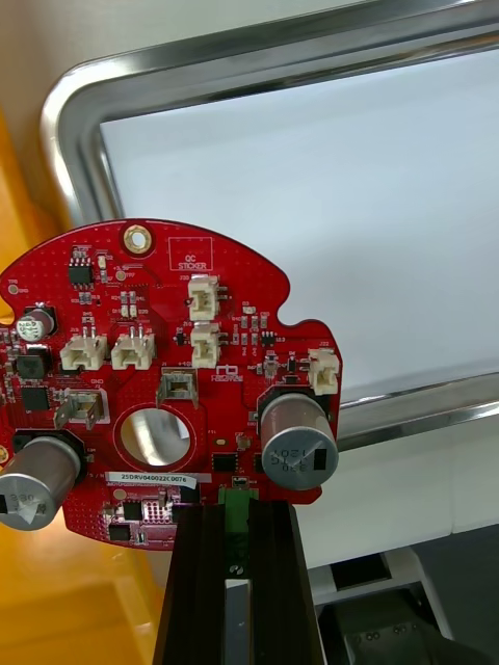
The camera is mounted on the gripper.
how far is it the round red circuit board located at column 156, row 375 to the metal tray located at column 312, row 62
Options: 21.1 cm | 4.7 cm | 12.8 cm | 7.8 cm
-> 21.1 cm
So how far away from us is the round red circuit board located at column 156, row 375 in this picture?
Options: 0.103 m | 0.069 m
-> 0.103 m
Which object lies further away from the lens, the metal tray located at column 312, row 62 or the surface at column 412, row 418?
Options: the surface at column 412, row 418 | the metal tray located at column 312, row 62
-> the surface at column 412, row 418
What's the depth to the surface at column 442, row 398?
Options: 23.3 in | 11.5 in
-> 11.5 in
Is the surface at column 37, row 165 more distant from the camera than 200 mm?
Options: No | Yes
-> Yes
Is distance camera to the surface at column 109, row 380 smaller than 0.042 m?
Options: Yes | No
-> No
